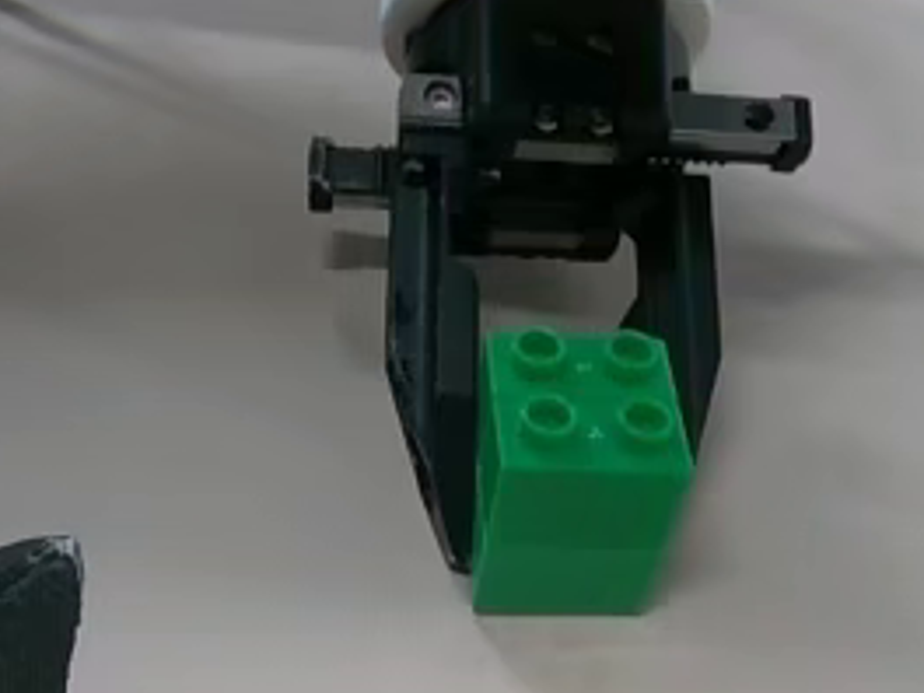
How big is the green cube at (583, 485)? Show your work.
Real size ≈ 4.7 cm
Edges: (578, 615), (590, 339)
Size in pixels = √((590 − 578)² + (615 − 339)²) = 276 px
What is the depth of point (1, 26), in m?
0.34
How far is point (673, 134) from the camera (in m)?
0.25
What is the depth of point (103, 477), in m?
0.25
